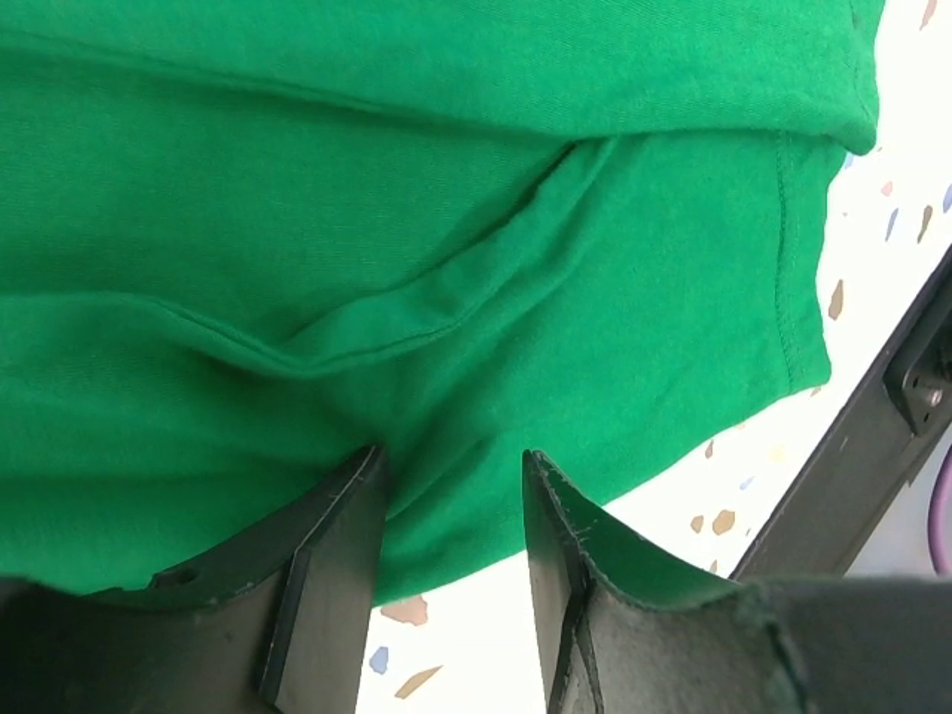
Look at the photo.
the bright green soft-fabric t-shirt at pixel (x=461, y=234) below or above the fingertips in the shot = above
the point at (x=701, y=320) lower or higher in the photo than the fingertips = higher
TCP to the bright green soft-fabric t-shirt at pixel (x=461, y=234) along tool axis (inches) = 1.6
